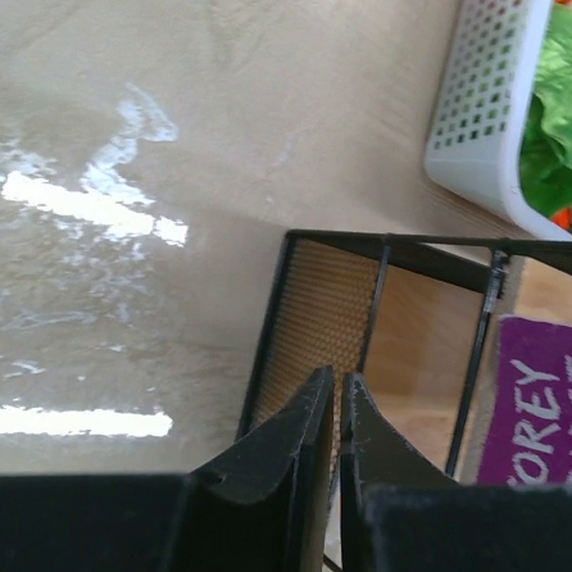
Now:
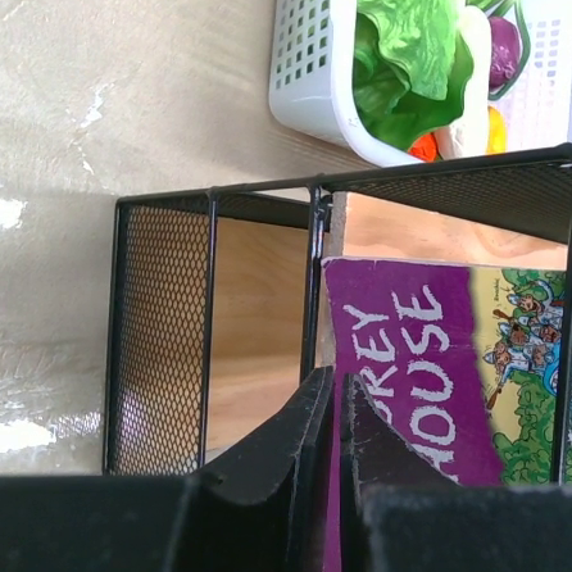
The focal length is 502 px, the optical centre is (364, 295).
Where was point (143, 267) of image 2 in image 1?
[299, 292]
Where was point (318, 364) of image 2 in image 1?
[472, 410]
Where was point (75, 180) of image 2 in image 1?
[258, 209]
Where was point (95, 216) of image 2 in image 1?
[267, 242]
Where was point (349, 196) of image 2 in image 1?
[527, 261]
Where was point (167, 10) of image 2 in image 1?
[355, 74]
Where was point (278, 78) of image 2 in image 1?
[438, 140]
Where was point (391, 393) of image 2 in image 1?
[550, 449]
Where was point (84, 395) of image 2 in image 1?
[228, 399]
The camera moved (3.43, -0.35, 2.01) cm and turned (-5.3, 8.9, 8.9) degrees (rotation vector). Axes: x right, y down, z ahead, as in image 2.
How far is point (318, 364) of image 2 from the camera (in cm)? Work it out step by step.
Match in image 1: (472, 410)
Lens distortion: small
With the camera's turn undone = (472, 410) rotated by (5.3, -8.9, -8.9) degrees = (404, 349)
Disparity in x = 404 − 318 = 86 px
Pixels from centre = 404 − 364 = 40 px
Depth = (focal length × move right − pixels from centre × move ahead) / disparity = (502 × 3.43 − 40 × 2.01) / 86 = (1721.86 − 80.4) / 86 = 1641.46 / 86 = 19.1 cm
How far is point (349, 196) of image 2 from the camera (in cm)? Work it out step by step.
Match in image 1: (527, 261)
Lens distortion: small
With the camera's turn undone = (527, 261) rotated by (5.3, -8.9, -8.9) degrees = (436, 198)
Disparity in x = 436 − 349 = 87 px
Pixels from centre = 436 − 364 = 72 px
Depth = (focal length × move right − pixels from centre × move ahead) / disparity = (502 × 3.43 − 72 × 2.01) / 87 = (1721.86 − 144.72) / 87 = 1577.14 / 87 = 18.1 cm
